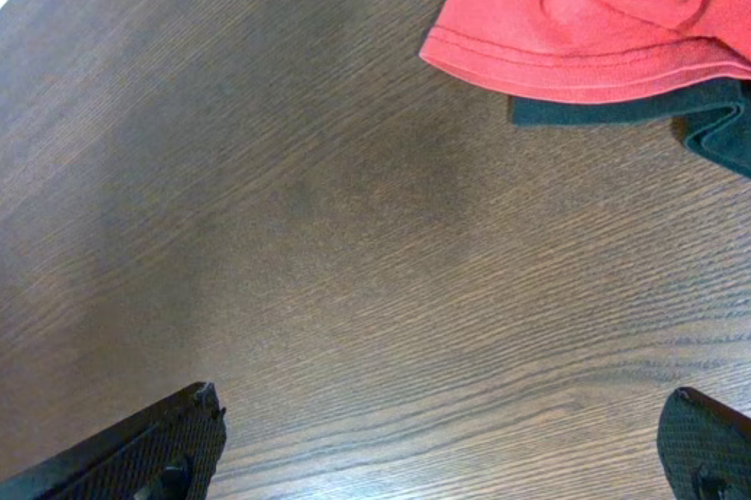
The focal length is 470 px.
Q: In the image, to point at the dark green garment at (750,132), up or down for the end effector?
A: up
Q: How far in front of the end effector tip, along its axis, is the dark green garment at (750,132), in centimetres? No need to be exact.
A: 12 cm
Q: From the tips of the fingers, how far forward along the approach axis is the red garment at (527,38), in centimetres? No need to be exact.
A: 16 cm
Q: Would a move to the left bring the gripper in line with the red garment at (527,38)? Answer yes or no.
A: no
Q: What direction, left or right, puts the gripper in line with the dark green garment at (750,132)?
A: right
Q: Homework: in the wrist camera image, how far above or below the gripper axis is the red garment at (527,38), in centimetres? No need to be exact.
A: 6 cm up
